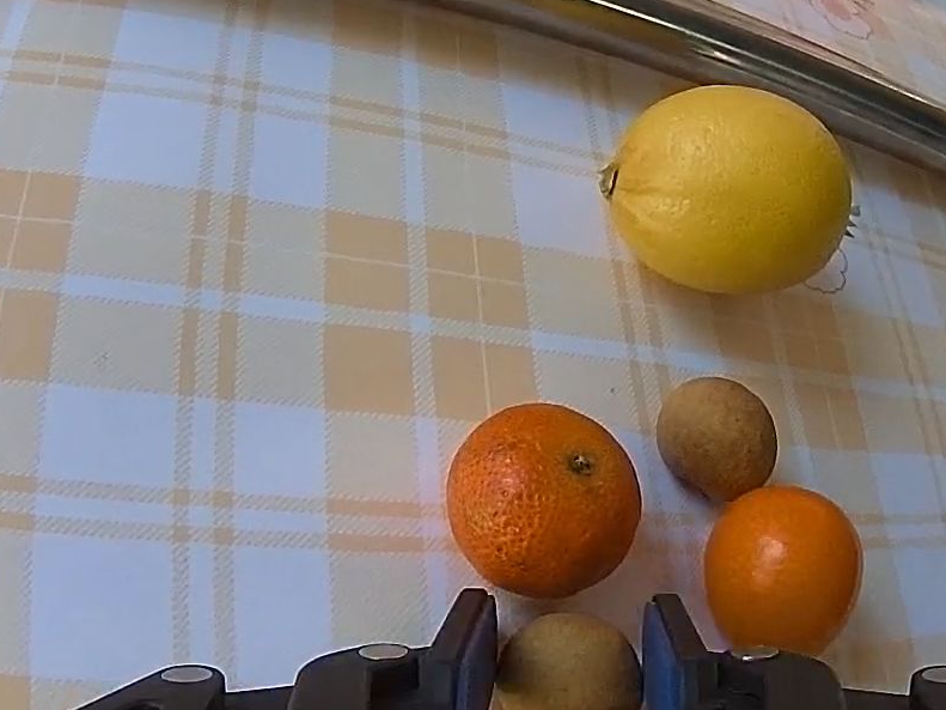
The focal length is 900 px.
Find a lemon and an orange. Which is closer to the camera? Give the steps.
Lemon: pixel (722, 187), depth ≈ 19.9 cm
Orange: pixel (543, 490), depth ≈ 15.8 cm
Compare the depths: 15.8 < 19.9
Closer: orange
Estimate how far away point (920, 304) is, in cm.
28.7
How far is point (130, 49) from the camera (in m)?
0.18
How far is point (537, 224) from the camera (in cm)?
22.1
